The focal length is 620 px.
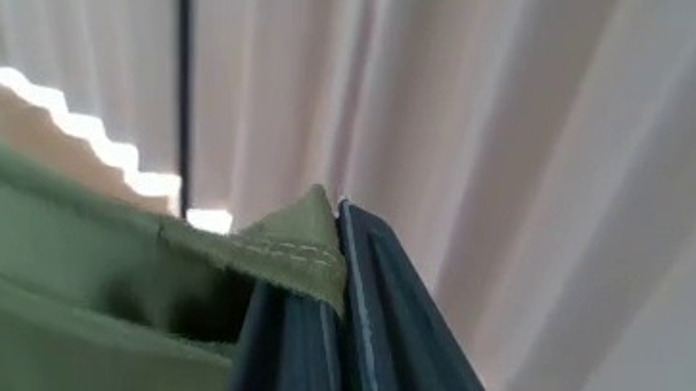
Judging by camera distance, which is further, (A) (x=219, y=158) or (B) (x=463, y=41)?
(A) (x=219, y=158)

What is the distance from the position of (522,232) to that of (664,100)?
26.8 cm

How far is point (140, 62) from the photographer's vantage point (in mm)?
1228

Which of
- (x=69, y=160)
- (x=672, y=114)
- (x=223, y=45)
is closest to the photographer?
(x=672, y=114)

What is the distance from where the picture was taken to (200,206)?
1.34m

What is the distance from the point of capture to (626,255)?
87.1 centimetres

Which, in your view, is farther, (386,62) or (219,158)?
(219,158)

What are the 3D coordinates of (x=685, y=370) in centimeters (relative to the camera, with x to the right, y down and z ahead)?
(48.2, 25.3, 91.6)

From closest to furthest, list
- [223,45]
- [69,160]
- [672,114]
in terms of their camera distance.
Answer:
[672,114]
[223,45]
[69,160]

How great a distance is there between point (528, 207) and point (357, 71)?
0.32 m

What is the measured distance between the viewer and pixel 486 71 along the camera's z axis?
33.62 inches

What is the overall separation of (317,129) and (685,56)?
0.53 m

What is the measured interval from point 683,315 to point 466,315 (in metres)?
0.34

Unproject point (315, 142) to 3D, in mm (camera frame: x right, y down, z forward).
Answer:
(-58, -88, 1067)

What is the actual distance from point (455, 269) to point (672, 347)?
0.33 m

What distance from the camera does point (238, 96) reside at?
1144 mm

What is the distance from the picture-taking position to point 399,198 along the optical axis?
1.02 m

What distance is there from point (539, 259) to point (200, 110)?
0.67 m

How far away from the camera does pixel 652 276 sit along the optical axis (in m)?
0.85

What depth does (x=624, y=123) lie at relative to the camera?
78.8cm

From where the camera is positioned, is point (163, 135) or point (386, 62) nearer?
point (386, 62)

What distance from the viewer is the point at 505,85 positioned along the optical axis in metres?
0.84

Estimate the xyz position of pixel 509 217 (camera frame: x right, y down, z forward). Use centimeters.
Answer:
(23.2, 3.4, 93.0)
